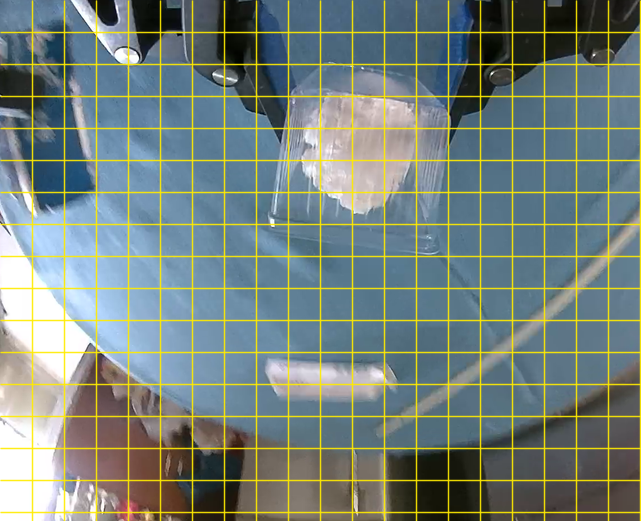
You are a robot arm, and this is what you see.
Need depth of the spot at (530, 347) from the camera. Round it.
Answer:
It's about 28 centimeters away.
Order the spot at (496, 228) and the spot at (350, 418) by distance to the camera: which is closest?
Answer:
That's the spot at (496, 228).
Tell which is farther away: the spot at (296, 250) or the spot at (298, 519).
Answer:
That's the spot at (298, 519).
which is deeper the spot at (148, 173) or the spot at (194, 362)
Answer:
The spot at (194, 362), it's more distant.
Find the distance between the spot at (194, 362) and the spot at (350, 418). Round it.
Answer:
Approximately 20 centimeters.
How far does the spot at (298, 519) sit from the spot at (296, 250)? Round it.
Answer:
I get 80 centimeters.
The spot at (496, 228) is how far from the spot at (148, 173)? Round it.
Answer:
About 22 centimeters, straight-line.
